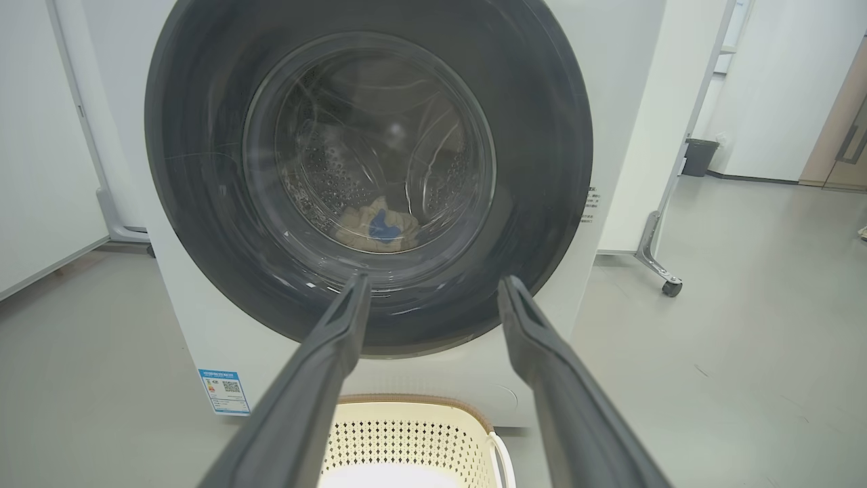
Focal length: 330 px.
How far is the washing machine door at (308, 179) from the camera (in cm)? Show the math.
Real size: about 46.2 cm
Edges: (154, 179), (589, 179)
Apparent size = 589 - 154 = 435 px
Depth = focal length * real size / apparent size = 330 * 46.2 / 435 = 35.0 cm
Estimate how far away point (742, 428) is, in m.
0.637
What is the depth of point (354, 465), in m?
0.527
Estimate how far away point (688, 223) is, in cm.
176.2
